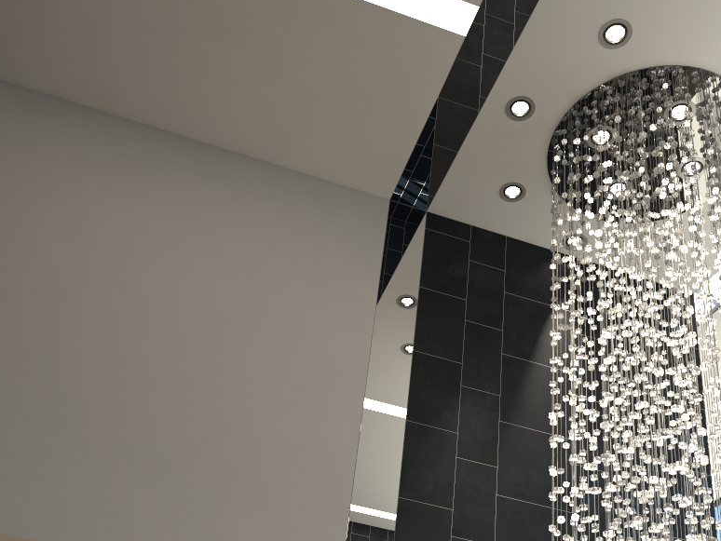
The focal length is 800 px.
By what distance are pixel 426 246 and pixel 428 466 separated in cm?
181

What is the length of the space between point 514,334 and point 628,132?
1503mm

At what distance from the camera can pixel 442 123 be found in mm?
5763

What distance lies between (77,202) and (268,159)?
4.65 feet

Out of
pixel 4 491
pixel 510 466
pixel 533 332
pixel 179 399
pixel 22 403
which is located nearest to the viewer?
pixel 4 491

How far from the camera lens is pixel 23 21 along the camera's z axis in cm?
555

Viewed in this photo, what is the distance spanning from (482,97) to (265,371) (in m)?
2.26

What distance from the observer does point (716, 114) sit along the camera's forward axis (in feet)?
17.9

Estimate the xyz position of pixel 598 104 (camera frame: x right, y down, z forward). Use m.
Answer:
(1.51, -1.02, 5.51)

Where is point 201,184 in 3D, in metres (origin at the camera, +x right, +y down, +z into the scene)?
(-1.11, -0.57, 5.88)

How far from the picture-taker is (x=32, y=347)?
4.74 m

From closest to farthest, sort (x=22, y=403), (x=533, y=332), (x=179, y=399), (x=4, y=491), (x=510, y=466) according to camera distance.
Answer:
1. (x=4, y=491)
2. (x=22, y=403)
3. (x=179, y=399)
4. (x=510, y=466)
5. (x=533, y=332)

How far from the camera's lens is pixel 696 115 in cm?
549

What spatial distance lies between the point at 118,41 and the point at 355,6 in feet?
5.10

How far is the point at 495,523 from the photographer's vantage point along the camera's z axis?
16.1 feet

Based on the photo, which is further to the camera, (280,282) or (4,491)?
(280,282)

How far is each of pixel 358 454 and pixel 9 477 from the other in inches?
79.8

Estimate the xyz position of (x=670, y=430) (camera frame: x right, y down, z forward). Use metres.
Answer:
(1.81, 0.92, 4.63)

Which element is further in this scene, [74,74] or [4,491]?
[74,74]

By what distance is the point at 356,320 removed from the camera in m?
5.56

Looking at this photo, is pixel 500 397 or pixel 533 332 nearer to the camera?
pixel 500 397

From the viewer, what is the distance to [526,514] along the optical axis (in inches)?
198

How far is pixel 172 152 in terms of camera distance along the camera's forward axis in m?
5.98
